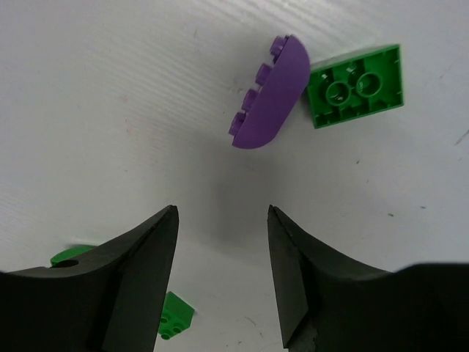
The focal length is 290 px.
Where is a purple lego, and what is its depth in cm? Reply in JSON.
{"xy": [267, 105], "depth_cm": 14.9}
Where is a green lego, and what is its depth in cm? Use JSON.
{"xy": [355, 84], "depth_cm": 15.1}
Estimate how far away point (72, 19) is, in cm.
16.6
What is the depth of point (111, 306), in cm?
7.0
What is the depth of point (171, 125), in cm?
19.1
